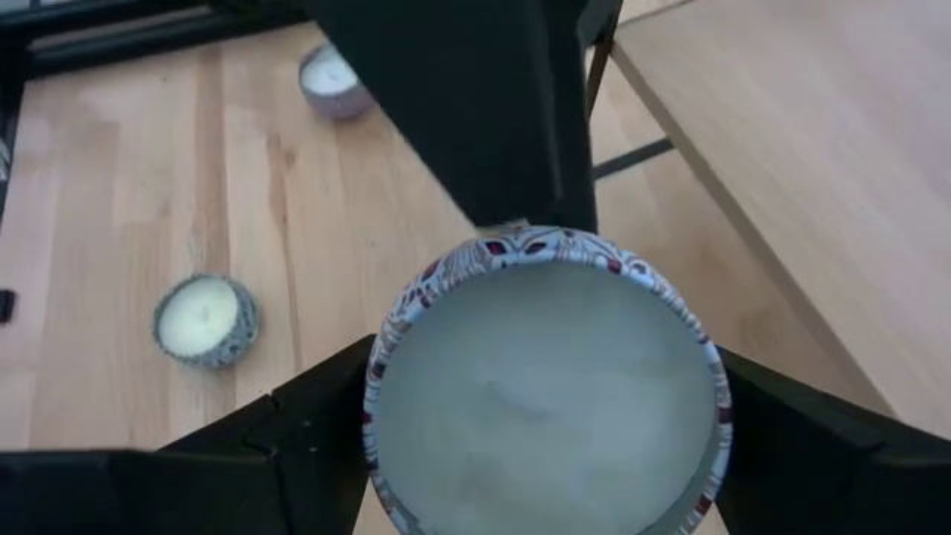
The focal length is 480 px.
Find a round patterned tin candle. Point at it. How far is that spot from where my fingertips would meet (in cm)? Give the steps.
Where the fingertips would meet: at (525, 353), depth ~ 10.9 cm
Round patterned tin candle: at (546, 400), depth ~ 7.7 cm
Forward = object depth - fingertip depth = 7.7 - 10.9 = -3.2 cm
Right of the fingertips ~ 0.0 cm
Down from the fingertips ~ 0.2 cm
Distance = sqrt(forward**2 + right**2 + down**2) = sqrt((-3.2)**2 + 0.0**2 + 0.2**2) = 3.2 cm
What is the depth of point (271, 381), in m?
0.330
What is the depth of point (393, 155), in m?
0.398
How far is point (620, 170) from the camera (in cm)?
38.2
